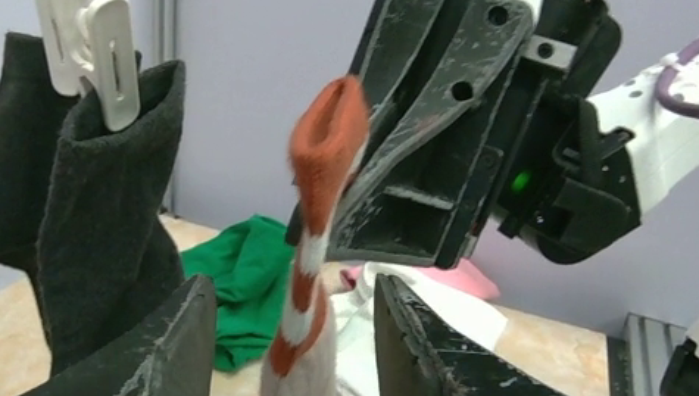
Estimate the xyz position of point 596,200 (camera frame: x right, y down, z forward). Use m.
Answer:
(0.126, 0.002, 0.337)

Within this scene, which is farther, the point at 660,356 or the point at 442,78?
the point at 660,356

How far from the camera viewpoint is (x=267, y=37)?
93.2cm

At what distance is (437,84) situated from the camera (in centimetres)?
22.3

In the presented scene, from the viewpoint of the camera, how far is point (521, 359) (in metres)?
0.756

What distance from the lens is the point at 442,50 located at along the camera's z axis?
23.8 centimetres

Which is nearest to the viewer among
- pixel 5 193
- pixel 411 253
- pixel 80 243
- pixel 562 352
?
pixel 80 243

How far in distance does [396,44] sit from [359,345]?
1.639 feet

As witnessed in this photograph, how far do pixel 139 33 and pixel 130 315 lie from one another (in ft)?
2.551

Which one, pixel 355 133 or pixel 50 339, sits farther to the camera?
pixel 50 339

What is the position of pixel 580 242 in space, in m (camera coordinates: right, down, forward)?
(0.119, 0.023, 0.341)

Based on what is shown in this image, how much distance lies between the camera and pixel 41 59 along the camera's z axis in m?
0.257

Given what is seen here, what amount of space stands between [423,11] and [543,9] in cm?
9.4

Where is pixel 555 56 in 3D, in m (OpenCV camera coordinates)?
(0.075, -0.052, 0.243)

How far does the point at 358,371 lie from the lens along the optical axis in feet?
2.141

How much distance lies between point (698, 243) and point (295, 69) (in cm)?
57.9

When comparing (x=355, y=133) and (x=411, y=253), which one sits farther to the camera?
(x=411, y=253)

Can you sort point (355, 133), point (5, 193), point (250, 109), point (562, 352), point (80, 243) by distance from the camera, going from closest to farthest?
1. point (355, 133)
2. point (80, 243)
3. point (5, 193)
4. point (562, 352)
5. point (250, 109)

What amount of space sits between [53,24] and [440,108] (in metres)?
0.131

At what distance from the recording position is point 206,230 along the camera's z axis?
96.6cm

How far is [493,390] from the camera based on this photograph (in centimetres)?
8.4

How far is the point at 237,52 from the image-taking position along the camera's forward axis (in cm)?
95.5

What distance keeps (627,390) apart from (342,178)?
28.26 inches
